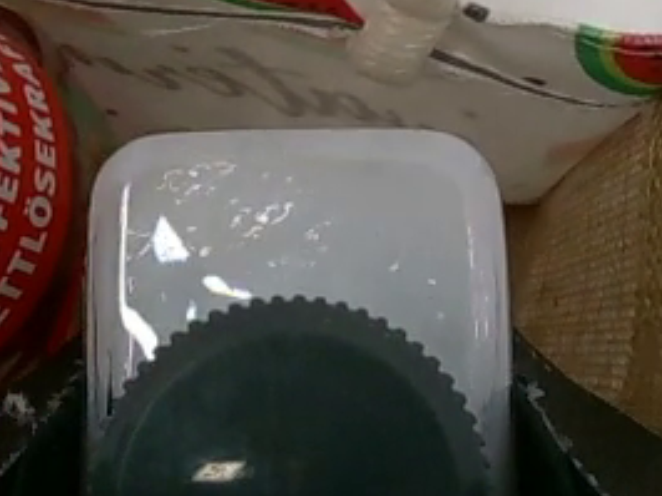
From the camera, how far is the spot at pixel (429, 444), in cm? around 8.6cm
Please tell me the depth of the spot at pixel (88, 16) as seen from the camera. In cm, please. around 16.5cm
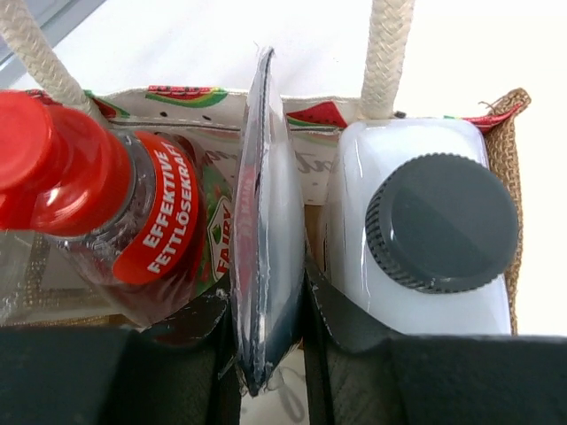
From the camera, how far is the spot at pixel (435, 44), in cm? around 29.6cm
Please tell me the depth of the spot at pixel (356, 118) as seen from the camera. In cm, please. around 12.0cm
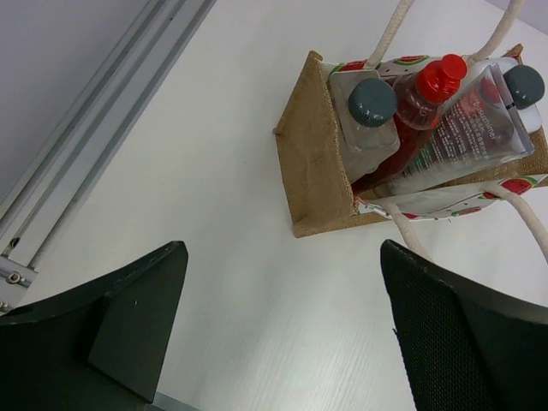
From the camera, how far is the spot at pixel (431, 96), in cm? around 24.6cm
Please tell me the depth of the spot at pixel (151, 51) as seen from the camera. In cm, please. around 44.0cm
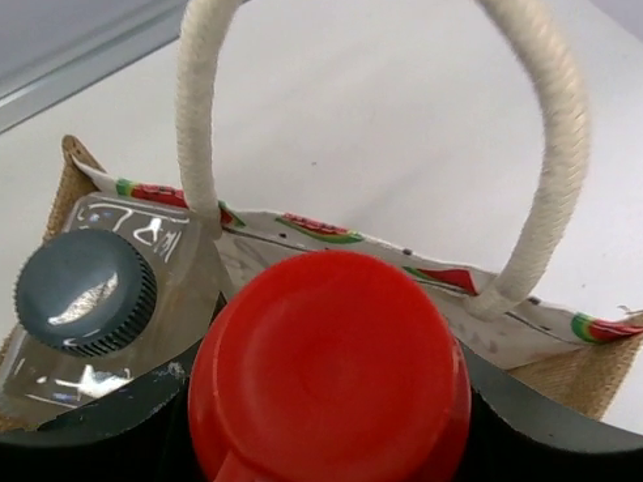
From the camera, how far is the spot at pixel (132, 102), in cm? around 38.6cm
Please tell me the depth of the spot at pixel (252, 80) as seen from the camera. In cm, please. around 39.4cm
